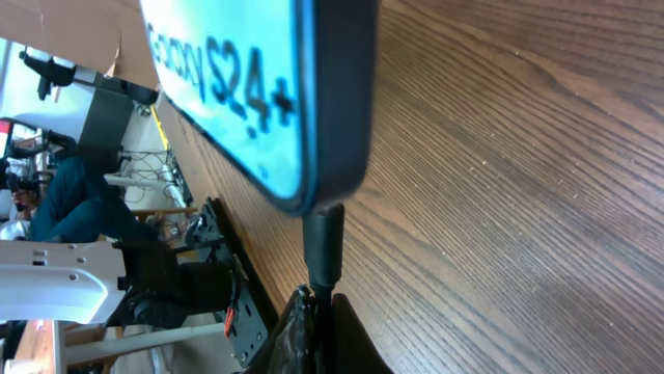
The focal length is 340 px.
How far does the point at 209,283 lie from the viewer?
396 millimetres

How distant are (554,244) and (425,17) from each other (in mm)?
229

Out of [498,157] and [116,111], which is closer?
[498,157]

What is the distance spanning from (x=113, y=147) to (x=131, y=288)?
390.3 centimetres

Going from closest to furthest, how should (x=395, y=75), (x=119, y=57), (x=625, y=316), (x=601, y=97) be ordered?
(x=625, y=316), (x=601, y=97), (x=395, y=75), (x=119, y=57)

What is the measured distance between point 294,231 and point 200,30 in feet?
1.198

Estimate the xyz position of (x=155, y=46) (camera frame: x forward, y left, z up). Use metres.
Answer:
(0.083, 0.043, 0.035)

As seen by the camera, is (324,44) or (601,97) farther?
(601,97)

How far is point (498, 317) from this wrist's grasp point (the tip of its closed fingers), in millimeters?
201

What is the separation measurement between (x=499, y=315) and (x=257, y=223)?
31.5cm

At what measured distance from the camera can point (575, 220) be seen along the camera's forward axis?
219mm

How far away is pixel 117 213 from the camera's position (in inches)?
63.89

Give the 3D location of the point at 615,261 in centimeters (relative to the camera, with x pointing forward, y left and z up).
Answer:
(20.2, -17.4, -4.6)

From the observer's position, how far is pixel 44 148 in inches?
79.99

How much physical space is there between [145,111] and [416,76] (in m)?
3.729

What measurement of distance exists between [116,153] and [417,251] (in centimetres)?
408.8

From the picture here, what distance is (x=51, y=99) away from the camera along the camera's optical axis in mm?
3142

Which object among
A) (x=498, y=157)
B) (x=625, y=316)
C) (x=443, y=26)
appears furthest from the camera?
(x=443, y=26)

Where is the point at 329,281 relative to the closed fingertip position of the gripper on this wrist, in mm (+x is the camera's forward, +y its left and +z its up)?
(-10, 0, 11)

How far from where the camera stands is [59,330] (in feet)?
3.901

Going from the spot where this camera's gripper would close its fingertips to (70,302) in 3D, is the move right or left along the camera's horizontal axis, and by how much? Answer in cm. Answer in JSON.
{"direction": "left", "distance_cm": 22.1}

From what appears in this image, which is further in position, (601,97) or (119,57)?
(119,57)

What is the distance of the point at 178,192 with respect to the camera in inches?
100.36

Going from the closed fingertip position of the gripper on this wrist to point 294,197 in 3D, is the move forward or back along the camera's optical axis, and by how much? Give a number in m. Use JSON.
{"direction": "back", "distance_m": 0.056}

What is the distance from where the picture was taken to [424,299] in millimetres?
283

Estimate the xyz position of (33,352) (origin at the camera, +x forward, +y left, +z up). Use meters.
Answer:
(1.302, 1.150, -0.650)

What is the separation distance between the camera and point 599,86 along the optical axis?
0.721ft
